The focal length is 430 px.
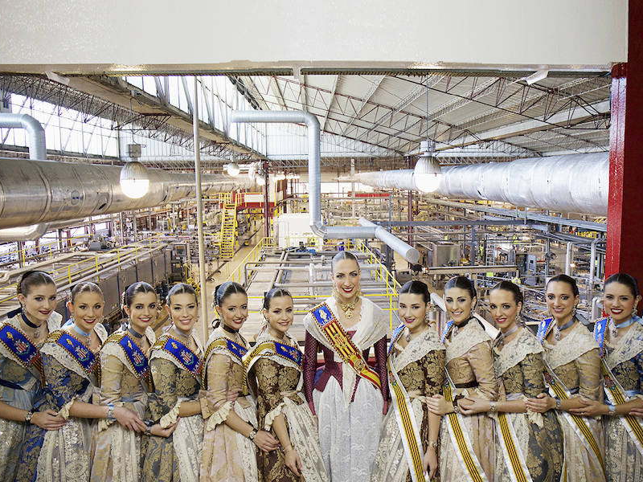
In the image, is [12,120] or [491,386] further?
[12,120]

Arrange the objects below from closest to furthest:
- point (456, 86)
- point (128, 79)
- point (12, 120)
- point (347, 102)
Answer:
point (128, 79) < point (12, 120) < point (456, 86) < point (347, 102)

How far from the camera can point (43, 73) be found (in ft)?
9.69

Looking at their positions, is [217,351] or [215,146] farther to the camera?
[215,146]

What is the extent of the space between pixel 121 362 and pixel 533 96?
36.9 feet

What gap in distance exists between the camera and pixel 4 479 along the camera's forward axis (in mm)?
2465

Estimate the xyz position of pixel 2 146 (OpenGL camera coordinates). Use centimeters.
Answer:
(-950, 282, -1333)

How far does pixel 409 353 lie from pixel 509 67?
6.52 feet

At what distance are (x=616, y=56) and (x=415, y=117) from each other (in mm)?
12173

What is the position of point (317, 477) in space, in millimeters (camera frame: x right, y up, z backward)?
(-22, -1291, -2374)

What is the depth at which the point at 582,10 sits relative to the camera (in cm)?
273

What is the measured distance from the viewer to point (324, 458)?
2415 millimetres

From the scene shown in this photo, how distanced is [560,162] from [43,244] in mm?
14807

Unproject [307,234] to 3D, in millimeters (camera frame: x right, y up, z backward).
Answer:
(-523, 231, -16608)

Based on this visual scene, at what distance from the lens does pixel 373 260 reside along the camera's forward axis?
1084 cm

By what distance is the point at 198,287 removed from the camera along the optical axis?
16773 millimetres

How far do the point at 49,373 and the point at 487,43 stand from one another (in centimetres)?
321

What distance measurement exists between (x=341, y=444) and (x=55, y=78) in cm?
301

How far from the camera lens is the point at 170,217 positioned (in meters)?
25.2

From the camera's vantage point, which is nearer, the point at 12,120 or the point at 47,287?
the point at 47,287

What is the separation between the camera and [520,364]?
237 centimetres

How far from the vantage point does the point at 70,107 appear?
35.8 ft

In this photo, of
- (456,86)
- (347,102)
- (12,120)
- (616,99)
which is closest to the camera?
(616,99)
